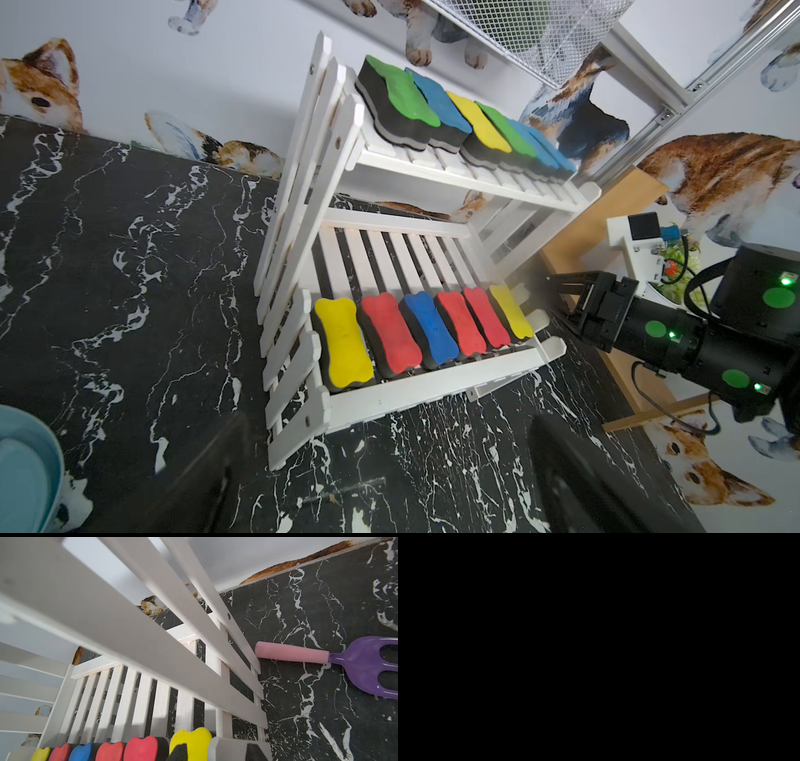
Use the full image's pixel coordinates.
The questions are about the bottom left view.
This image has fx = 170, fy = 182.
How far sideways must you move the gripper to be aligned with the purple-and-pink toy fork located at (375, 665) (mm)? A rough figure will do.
193 to the right
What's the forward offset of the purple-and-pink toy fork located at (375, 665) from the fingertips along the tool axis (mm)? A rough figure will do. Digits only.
120
